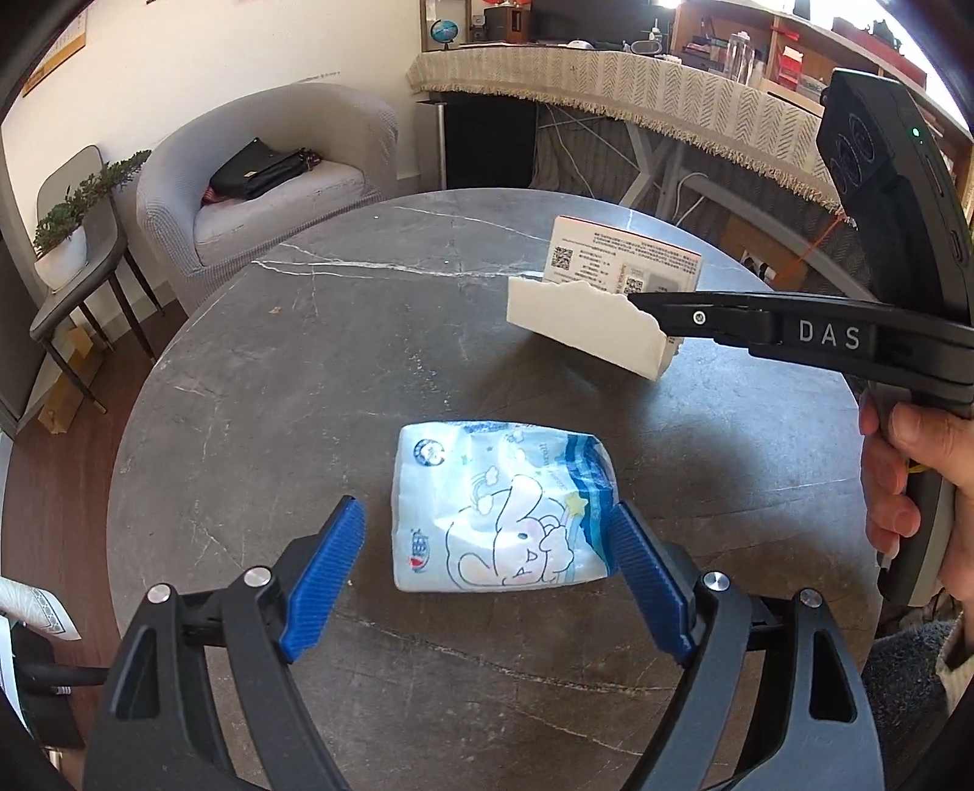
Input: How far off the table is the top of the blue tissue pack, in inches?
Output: 1.1 in
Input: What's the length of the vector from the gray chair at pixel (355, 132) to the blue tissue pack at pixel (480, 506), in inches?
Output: 41.7 in
